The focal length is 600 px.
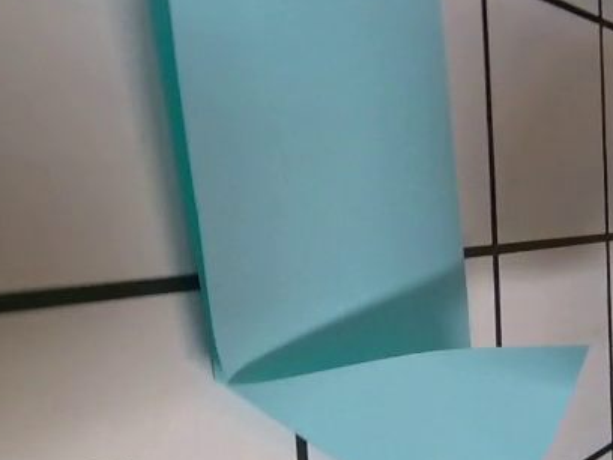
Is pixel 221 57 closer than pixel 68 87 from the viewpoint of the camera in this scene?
No

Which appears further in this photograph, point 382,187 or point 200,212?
point 382,187

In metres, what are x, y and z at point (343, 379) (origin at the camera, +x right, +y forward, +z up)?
(0.010, 0.164, -0.042)

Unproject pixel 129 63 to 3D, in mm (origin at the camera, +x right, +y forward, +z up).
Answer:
(-38, 127, 35)

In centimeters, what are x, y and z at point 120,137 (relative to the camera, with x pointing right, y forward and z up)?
(-3.9, 12.4, 1.9)

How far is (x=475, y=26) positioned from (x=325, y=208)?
0.332 ft

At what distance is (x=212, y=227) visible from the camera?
13.9cm

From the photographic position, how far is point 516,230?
234 mm

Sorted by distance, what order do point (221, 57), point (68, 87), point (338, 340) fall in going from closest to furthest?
point (68, 87)
point (221, 57)
point (338, 340)

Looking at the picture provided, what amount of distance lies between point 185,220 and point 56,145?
0.032 metres

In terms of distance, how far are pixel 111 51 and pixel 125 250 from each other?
4.1 centimetres

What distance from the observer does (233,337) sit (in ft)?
0.462

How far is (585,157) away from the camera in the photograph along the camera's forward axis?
0.277 m

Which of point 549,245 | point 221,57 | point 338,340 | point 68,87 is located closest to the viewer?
point 68,87

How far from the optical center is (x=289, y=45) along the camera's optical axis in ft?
0.519

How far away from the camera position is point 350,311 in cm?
16.9

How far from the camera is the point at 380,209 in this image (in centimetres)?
18.0

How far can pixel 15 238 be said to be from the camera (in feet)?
0.355

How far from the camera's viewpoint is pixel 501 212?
0.226 metres

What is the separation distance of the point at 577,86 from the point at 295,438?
207mm

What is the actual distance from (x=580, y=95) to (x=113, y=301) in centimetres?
23.5

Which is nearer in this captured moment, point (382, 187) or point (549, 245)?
point (382, 187)

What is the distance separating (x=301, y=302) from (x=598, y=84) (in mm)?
208
